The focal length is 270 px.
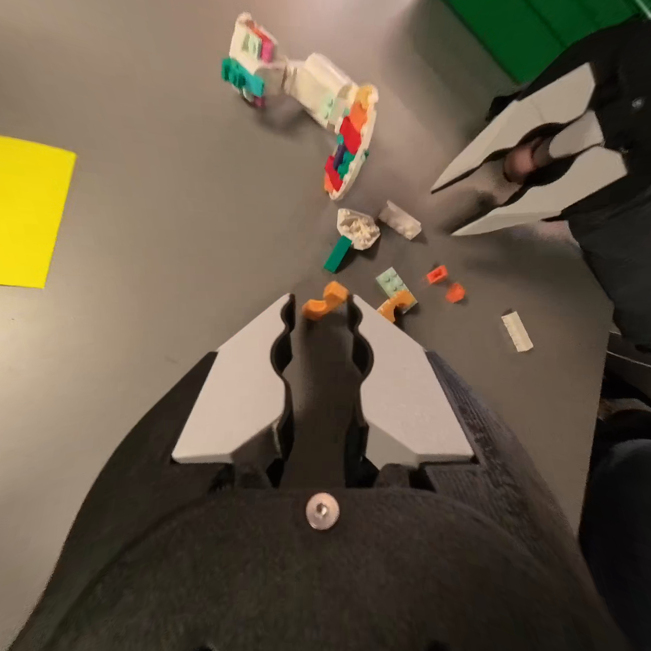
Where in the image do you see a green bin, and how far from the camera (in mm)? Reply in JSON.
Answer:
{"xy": [546, 32], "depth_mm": 308}

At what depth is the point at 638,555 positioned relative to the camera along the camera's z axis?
23.8 centimetres

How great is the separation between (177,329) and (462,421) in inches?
5.32

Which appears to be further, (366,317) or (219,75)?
(219,75)

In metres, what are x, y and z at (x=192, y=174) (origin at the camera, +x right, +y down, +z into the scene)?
(-0.081, -0.092, 0.166)

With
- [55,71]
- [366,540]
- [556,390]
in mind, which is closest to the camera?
[366,540]

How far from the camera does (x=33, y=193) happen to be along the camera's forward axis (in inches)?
5.28

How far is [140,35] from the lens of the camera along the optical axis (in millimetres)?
178

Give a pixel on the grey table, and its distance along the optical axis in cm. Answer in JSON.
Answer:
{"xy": [158, 246], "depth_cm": 14.9}

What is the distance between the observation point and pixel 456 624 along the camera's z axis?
0.04 m

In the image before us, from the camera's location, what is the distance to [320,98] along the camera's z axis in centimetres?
19.0

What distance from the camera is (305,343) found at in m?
0.17

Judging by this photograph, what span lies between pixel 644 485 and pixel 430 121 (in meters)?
0.41

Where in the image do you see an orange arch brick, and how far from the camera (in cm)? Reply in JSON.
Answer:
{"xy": [324, 301], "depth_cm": 16.6}

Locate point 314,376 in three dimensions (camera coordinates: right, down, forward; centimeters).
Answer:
(-0.7, 3.0, 16.2)

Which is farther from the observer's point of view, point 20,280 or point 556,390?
point 556,390

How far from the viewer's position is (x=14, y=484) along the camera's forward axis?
0.11 m

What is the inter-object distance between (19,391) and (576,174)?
12.39 inches

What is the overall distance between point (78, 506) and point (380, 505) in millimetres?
133

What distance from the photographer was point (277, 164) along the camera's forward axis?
0.626 ft
